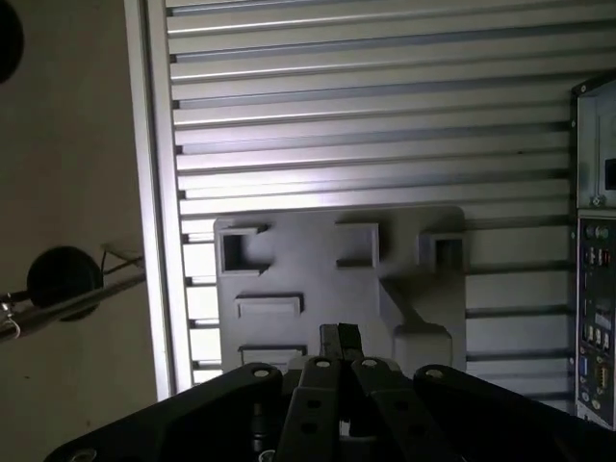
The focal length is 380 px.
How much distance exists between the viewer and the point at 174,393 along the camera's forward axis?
0.357 meters

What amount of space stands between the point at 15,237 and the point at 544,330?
1.400m

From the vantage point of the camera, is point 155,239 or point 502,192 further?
point 155,239

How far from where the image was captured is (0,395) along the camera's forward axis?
48.36 inches

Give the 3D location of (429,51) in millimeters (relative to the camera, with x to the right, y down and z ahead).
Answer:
(102, -154, 316)

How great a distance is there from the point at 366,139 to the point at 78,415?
1.365 meters

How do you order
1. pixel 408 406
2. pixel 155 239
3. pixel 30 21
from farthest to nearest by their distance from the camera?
pixel 30 21
pixel 155 239
pixel 408 406

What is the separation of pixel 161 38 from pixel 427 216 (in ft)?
0.912

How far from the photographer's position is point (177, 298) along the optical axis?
34.9cm

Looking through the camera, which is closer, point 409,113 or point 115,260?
point 409,113

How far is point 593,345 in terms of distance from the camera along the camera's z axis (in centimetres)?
29.7

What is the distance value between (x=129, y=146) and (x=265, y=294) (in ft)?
3.192

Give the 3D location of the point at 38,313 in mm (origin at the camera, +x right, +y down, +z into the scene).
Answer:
(-343, 99, 478)

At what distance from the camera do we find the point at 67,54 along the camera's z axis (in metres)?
1.099

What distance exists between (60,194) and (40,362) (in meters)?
0.544

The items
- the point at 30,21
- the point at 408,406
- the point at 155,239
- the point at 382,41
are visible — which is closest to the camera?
the point at 408,406

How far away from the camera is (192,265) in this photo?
13.63 inches

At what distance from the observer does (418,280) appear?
0.328 m

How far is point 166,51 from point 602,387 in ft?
1.475

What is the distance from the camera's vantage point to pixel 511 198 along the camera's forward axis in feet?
1.059

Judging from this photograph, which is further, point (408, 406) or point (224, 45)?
point (224, 45)

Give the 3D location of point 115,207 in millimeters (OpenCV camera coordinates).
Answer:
(-578, -83, 1136)

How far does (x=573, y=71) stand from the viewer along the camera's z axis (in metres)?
0.311
